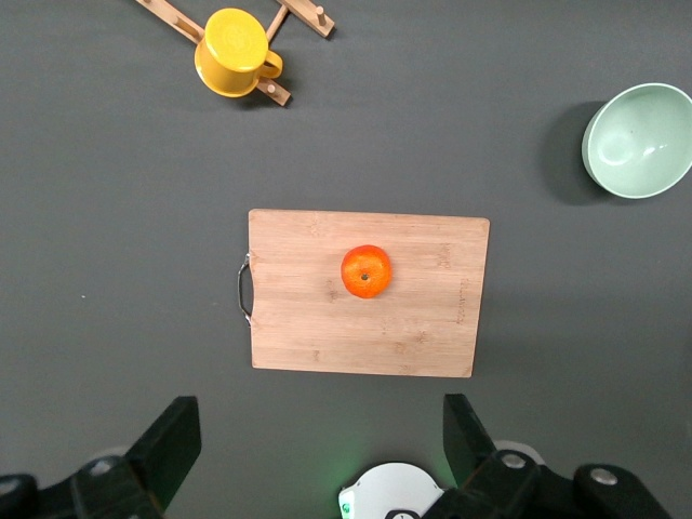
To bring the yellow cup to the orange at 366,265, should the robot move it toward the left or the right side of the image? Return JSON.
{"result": "right"}

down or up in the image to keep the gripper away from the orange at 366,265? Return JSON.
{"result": "down"}

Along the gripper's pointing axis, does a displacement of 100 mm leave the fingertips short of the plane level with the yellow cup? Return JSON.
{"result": true}

